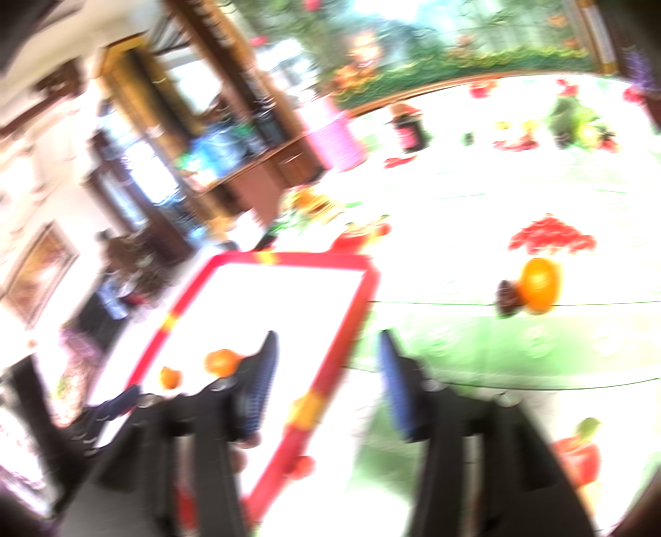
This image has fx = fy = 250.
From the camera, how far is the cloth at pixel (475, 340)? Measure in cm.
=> 13.8
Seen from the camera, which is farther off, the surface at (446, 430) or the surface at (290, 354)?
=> surface at (290, 354)
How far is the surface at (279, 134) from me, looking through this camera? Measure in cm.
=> 127.3
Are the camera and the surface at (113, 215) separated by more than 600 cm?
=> no
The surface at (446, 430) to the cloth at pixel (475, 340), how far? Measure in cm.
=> 10.4
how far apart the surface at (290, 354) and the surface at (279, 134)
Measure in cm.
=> 139.2
